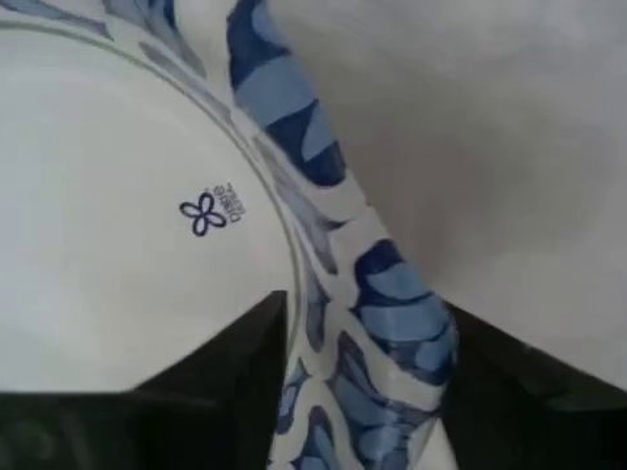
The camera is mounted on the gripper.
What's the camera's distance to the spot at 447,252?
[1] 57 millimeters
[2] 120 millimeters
[2]
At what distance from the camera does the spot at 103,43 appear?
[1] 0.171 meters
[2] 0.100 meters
[2]
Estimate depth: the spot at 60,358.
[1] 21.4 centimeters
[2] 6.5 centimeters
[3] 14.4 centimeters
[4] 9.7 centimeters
[3]
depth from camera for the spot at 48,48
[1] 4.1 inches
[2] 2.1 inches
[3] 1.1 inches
[1]
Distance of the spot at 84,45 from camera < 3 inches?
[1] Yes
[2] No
[2]
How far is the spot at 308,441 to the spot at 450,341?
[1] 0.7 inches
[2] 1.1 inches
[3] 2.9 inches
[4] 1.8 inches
[4]
